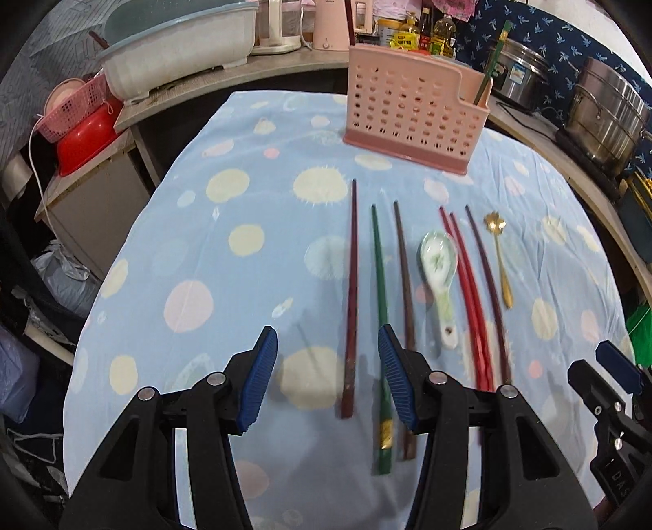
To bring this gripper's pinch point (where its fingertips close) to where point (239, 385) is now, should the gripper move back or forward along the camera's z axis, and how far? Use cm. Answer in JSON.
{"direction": "back", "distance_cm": 5.6}

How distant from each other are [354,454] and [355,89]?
0.369 m

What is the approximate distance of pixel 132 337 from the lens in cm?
15.7

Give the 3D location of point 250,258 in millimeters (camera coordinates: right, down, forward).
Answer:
(-66, -5, 211)

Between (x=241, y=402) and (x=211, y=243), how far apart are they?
0.181 meters

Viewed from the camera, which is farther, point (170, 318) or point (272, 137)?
point (272, 137)

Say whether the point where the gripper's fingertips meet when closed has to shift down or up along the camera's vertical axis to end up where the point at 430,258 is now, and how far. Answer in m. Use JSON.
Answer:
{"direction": "up", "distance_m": 0.040}

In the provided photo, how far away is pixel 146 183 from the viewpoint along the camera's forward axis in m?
0.495

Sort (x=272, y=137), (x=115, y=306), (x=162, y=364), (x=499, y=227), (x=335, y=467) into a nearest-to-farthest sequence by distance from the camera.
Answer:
(x=335, y=467), (x=162, y=364), (x=115, y=306), (x=499, y=227), (x=272, y=137)

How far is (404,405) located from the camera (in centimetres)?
7.4

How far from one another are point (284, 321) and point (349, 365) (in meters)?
0.057

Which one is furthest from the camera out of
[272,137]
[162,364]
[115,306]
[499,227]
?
[272,137]

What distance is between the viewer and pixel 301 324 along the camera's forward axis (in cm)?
18.0

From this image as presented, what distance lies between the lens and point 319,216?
0.242 metres

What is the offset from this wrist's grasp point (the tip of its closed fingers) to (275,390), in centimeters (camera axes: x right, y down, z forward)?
(-3.4, 4.9, 2.0)

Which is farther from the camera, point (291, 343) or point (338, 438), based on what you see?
point (291, 343)

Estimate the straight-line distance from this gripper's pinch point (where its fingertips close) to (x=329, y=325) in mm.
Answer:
51

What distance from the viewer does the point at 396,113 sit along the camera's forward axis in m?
0.264

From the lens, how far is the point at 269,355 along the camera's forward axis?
106 mm

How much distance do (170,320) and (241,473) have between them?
128 mm

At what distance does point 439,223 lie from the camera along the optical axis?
9.61 inches

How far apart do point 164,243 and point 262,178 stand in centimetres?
13.1

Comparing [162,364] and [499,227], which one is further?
[499,227]

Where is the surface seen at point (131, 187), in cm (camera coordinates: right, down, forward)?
(-48.6, -19.3, 46.4)

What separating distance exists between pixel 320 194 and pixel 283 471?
25.1 centimetres

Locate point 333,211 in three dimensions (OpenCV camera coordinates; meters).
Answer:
(0.008, -0.053, 0.246)

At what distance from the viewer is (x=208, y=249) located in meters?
0.213
